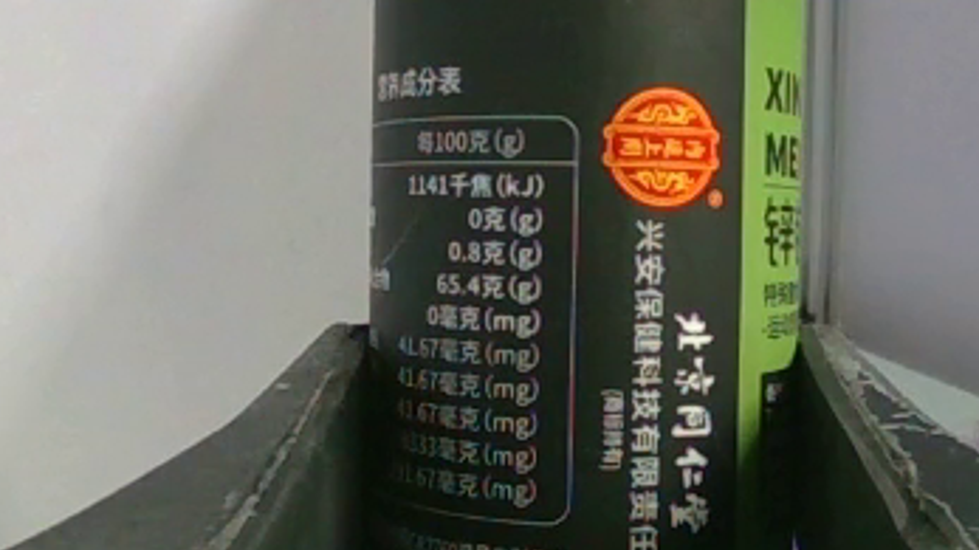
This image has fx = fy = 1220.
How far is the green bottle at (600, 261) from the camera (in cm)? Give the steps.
Actual span ≈ 4.5 cm
Edges: (373, 257), (796, 266)
Span in the image = √((796 - 373)² + (266 - 257)²) = 423 px
Distance from the camera = focal length · actual span / span in the image = 1220 · 4.5 / 423 = 13.0 cm
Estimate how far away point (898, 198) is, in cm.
102.2
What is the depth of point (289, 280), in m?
0.752
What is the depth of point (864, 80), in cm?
101.6
